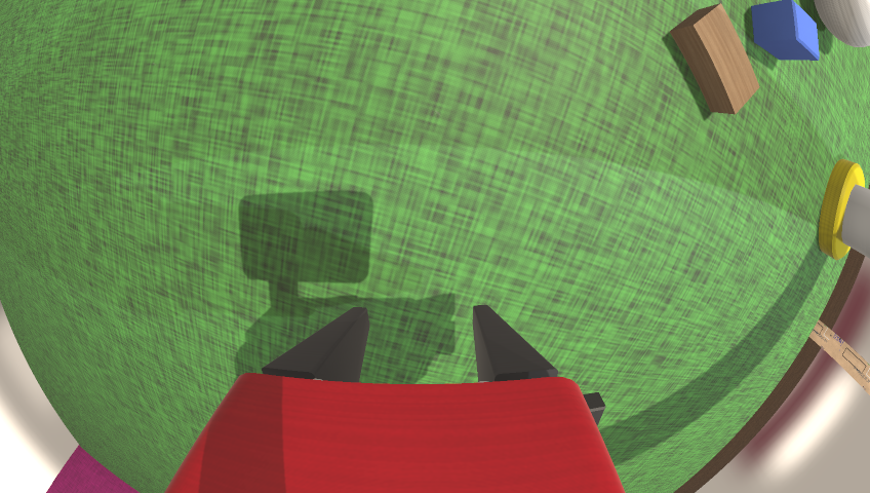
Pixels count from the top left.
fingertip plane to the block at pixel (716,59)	0.3 inches
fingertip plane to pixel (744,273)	1.2 inches
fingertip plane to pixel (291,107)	1.0 inches
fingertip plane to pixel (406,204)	1.0 inches
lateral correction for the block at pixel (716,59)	5.1 inches right
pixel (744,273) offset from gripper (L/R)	8.4 inches right
